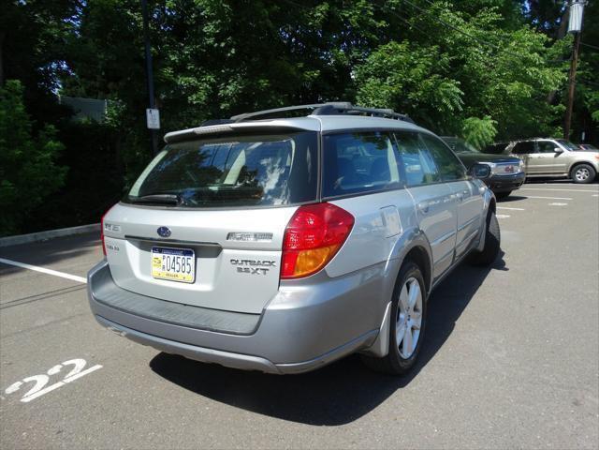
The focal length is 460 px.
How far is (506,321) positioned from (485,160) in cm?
809

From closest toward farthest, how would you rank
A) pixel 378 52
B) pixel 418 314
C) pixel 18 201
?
1. pixel 418 314
2. pixel 18 201
3. pixel 378 52

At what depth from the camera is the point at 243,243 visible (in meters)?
2.34

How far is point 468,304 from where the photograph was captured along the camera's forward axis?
14.6 ft

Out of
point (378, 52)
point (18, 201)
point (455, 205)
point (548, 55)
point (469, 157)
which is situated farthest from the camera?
point (548, 55)

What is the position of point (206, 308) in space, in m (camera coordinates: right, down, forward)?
(-0.50, 0.45, 2.49)

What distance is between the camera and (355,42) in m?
15.4

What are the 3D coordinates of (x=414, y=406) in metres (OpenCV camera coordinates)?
(0.68, 1.08, 2.74)

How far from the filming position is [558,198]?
13.0 m

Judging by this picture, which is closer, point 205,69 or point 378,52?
point 205,69

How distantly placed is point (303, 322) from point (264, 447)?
2.40ft

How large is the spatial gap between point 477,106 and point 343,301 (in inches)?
727

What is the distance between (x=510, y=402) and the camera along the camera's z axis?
2.75 metres

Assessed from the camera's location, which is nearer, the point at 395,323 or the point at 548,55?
the point at 395,323

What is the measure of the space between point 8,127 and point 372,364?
8.16 meters

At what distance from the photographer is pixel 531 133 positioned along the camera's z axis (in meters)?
24.4

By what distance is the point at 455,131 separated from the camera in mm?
16828

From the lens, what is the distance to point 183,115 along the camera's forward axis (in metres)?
12.0

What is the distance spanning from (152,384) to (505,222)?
7977 millimetres

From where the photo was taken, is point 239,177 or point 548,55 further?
point 548,55

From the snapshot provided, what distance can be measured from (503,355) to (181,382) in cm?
230

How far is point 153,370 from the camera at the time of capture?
128 inches

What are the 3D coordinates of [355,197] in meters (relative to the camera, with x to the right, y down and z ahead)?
(0.32, -0.16, 2.66)
